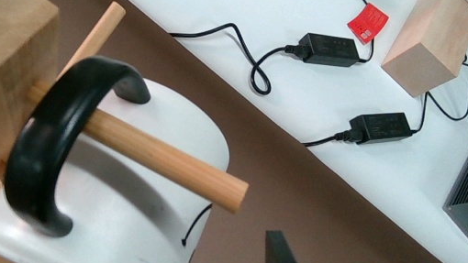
<question>To centre the cup in a zoomed-in view, which direction should the image itself be dragged, left or right?
a) left
b) right</question>
<answer>b</answer>
<question>Suppose the robot wants the cup to leave its view as fast as possible. Should it rotate the camera right or left?
a) left
b) right</question>
<answer>b</answer>
